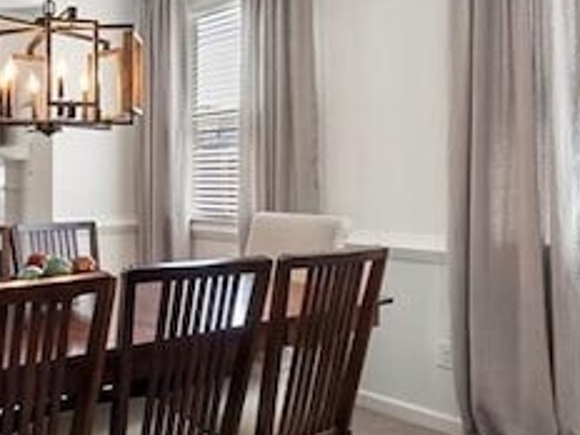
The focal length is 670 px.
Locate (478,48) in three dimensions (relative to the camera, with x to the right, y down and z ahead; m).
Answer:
(0.73, -0.71, 3.09)

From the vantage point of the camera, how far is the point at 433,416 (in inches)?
137

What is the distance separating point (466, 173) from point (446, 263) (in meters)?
0.45

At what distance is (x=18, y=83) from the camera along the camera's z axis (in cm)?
195

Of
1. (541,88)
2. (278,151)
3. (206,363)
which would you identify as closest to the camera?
(206,363)

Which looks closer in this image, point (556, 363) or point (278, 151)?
point (556, 363)

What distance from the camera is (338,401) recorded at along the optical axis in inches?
88.0

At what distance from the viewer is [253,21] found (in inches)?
154

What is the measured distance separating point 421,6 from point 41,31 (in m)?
2.04

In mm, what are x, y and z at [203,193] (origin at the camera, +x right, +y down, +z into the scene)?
(-588, -158, 4445)

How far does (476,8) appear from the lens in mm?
3093

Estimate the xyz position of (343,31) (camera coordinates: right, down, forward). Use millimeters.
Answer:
(242, -981, 3698)

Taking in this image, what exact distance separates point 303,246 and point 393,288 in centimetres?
82

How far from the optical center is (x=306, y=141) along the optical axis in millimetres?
3727

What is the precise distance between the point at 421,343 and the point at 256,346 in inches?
70.9

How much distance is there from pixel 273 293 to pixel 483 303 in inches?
58.6

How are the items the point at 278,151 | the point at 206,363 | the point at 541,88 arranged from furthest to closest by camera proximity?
the point at 278,151
the point at 541,88
the point at 206,363

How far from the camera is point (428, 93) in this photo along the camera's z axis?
3.44 m

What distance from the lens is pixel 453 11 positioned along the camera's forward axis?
322 cm

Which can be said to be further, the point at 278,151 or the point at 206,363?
the point at 278,151

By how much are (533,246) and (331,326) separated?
4.08 feet

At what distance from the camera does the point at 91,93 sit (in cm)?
208
